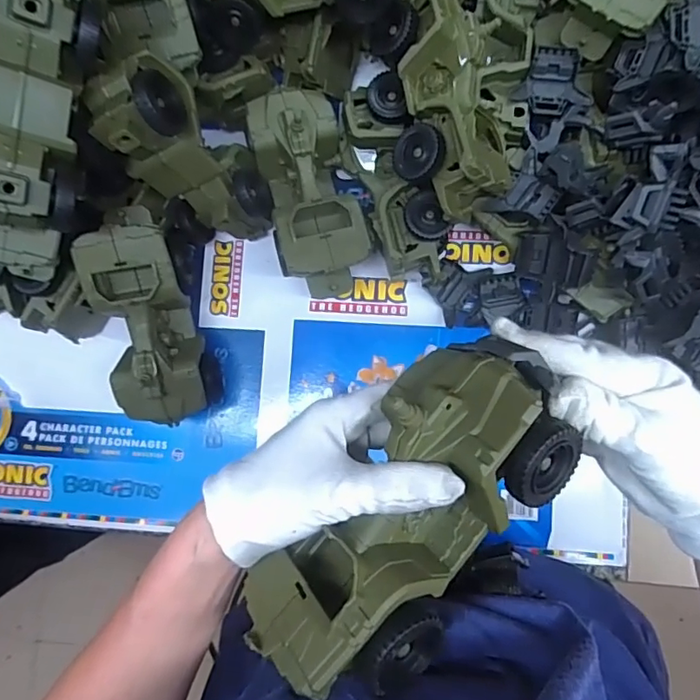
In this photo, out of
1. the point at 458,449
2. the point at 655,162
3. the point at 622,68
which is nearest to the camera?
the point at 458,449

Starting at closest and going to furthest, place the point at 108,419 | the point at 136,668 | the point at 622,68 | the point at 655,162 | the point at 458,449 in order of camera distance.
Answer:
the point at 458,449
the point at 136,668
the point at 655,162
the point at 622,68
the point at 108,419

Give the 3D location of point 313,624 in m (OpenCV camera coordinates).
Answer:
(-0.016, 0.123, 0.238)

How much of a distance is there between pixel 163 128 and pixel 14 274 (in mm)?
194

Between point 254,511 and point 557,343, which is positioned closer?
point 254,511

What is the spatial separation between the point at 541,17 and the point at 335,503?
1.620 feet

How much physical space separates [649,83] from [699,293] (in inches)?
6.96

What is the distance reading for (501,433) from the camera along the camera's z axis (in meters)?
0.236

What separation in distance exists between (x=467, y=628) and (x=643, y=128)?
0.389m

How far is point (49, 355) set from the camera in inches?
24.41

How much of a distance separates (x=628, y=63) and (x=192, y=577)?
499mm

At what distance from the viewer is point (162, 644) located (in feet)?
0.890

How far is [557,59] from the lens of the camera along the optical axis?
18.23 inches

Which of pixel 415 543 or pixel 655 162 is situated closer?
pixel 415 543

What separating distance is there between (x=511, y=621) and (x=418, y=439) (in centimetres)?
13.9

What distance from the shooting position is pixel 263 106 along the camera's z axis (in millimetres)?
472

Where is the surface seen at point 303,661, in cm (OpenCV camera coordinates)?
(-2.0, 13.5, 23.0)

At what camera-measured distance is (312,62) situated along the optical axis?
479 mm

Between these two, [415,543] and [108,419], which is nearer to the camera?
[415,543]

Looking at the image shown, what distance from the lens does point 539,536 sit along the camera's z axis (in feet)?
1.641

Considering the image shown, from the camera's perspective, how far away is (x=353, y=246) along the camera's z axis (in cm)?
46.3

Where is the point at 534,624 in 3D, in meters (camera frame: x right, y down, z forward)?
(0.105, 0.155, 0.300)

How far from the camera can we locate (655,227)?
1.378 feet
